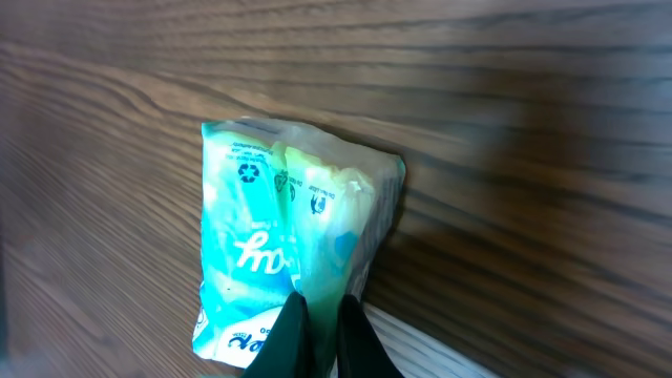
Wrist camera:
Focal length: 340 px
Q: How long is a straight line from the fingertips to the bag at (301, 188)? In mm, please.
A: about 39 mm
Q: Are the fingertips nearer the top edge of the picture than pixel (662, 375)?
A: yes
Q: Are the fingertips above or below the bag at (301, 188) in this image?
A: below
